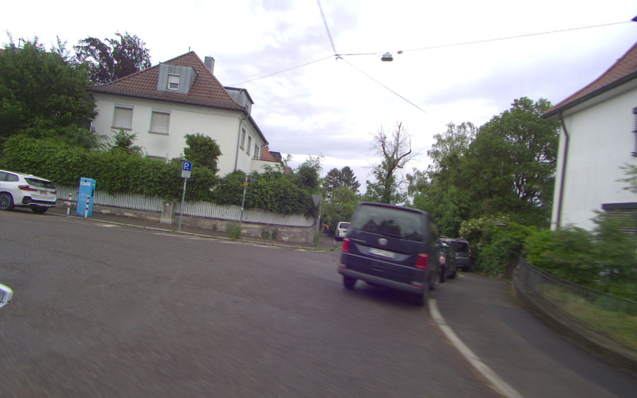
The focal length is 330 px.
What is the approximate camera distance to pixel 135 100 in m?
22.5

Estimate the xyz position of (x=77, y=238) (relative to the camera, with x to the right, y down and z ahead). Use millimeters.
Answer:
(-6080, 753, 8209)

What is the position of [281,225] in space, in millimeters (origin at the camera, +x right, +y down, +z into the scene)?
(-2262, 998, 19287)

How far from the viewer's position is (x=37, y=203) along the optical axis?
1396 centimetres

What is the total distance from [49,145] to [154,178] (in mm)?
6239

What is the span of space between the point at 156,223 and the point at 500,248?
17452 mm

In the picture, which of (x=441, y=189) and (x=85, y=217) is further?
(x=441, y=189)

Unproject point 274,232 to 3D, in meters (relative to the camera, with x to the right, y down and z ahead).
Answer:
(-2.63, 1.33, 18.88)

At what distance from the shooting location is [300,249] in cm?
1496

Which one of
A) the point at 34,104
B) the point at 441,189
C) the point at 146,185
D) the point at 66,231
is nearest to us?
the point at 66,231

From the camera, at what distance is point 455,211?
72.9 ft

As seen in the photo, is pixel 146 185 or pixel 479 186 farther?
pixel 479 186

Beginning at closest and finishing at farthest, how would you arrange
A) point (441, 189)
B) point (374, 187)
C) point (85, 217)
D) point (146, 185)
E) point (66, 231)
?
point (66, 231)
point (85, 217)
point (146, 185)
point (441, 189)
point (374, 187)

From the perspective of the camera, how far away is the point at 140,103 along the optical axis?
74.0ft

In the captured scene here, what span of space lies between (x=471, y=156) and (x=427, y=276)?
69.5ft

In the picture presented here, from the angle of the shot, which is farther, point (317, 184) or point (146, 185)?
point (317, 184)

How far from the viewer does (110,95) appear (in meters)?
22.3

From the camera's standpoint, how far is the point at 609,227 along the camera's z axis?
324 inches

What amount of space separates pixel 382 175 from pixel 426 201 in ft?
46.8

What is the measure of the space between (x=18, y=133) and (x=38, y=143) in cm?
630

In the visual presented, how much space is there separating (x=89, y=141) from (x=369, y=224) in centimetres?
1954

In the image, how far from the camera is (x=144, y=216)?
58.1 ft

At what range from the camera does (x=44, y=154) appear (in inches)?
677
